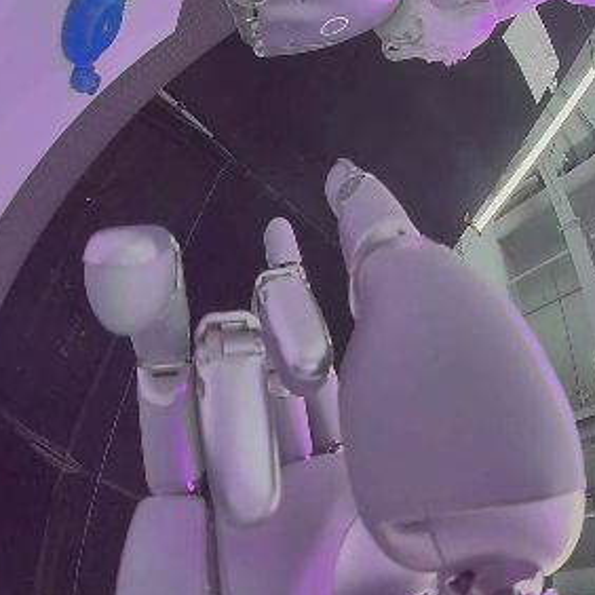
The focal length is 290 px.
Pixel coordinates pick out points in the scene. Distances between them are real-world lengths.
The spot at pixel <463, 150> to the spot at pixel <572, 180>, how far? 6.6ft
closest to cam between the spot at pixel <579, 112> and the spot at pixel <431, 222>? The spot at pixel <431, 222>
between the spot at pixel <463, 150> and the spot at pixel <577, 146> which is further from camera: The spot at pixel <577, 146>
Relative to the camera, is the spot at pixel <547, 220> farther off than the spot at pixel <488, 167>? Yep
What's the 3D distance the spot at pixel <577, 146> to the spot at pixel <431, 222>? 7.9ft
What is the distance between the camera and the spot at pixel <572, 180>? 5.5ft
